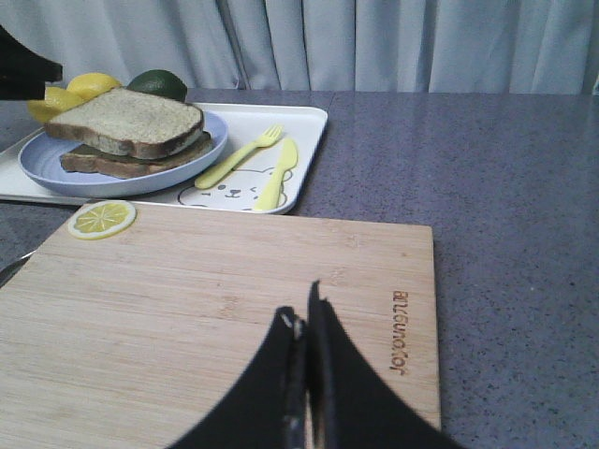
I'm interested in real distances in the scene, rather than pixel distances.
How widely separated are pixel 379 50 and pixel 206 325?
52.5 cm

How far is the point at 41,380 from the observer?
0.285m

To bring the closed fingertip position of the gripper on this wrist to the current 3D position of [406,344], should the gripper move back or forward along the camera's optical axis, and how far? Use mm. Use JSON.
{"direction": "forward", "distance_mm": 175}

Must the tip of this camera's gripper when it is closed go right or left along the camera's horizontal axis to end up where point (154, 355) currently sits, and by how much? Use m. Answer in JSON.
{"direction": "left", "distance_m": 0.093}

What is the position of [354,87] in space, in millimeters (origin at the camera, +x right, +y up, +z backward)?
(91, 199, -727)

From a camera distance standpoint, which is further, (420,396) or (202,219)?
(202,219)

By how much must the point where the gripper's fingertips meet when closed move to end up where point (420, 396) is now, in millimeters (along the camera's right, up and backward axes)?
(67, -71, -145)

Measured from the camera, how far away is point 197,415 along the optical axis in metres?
0.259

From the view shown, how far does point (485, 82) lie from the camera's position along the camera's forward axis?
689 millimetres

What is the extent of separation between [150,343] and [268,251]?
0.381 feet

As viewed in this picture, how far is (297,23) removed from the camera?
683 millimetres

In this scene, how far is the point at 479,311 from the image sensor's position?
1.094 feet

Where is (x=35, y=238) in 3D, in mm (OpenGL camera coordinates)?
(-244, -24, -434)

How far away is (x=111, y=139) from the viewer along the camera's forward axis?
46.7 cm

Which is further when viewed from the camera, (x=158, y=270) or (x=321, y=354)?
(x=158, y=270)

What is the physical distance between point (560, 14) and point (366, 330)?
1.796 feet

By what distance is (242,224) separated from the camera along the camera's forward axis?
16.08 inches

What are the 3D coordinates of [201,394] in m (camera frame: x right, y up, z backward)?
(-0.055, -0.105, -0.271)

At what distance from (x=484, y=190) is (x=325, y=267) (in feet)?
0.696

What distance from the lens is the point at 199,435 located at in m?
0.065

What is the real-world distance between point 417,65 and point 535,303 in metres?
0.455

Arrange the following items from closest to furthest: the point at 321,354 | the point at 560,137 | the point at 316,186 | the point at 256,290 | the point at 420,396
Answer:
the point at 321,354 → the point at 420,396 → the point at 256,290 → the point at 316,186 → the point at 560,137

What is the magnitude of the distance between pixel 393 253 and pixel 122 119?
0.314 metres

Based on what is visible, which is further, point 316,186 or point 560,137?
point 560,137

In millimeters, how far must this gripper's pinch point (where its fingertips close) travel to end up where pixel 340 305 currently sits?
210

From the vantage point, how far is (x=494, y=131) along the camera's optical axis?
580 millimetres

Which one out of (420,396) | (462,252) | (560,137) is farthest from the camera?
(560,137)
